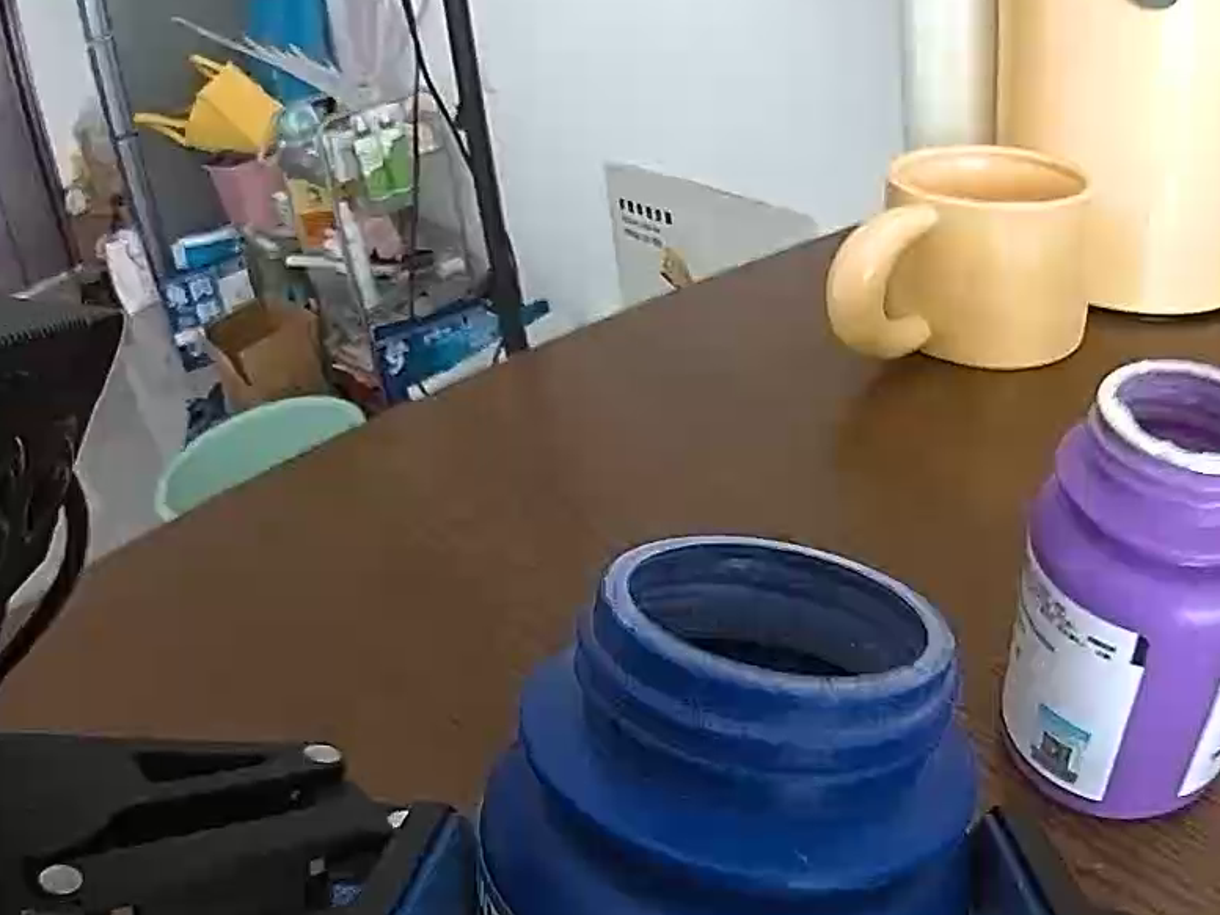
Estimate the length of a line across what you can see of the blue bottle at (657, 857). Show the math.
Physical span ≈ 5.6 cm
Opposite edges: (479, 861), (971, 850)
Apparent span = √((971 - 479)² + (861 - 850)²) = 492 px
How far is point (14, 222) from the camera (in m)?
2.743
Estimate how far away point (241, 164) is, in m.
1.837
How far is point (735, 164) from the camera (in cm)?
102.3
